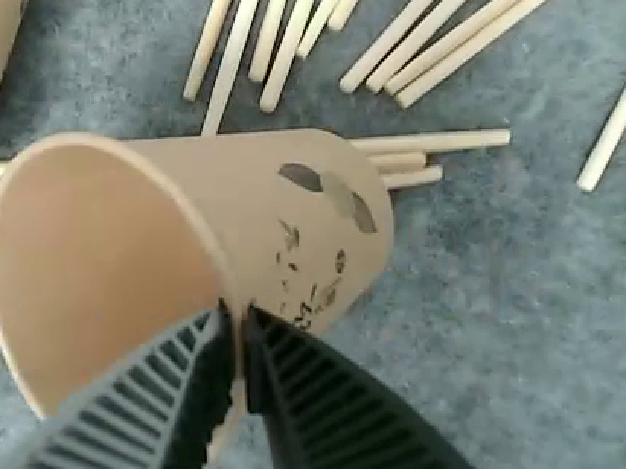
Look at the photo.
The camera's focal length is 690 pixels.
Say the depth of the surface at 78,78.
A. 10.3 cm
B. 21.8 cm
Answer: B
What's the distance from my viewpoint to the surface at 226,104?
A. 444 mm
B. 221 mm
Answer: B
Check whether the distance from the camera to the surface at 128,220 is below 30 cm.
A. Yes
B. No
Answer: A
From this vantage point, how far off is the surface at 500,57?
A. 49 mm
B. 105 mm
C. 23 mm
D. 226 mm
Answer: D
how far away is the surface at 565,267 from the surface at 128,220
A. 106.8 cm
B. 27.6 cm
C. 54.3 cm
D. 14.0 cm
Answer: D
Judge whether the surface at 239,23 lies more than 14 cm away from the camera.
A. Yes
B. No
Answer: A
